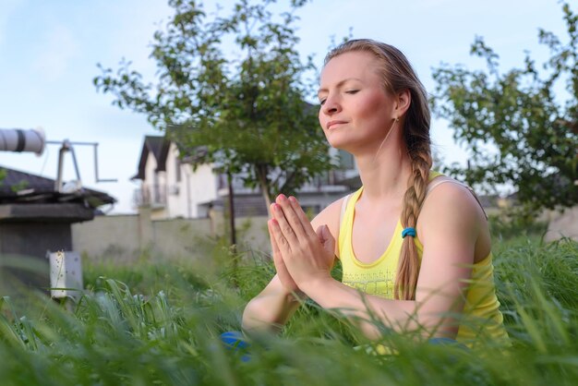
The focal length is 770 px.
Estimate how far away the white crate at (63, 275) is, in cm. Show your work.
Opposite edges: (65, 251), (65, 297)
Actual span ≈ 33.5 cm
Apparent span = 297 − 251 = 46 px
Depth = focal length × actual span ÷ apparent span = 770 × 33.5 ÷ 46 = 560.8 cm
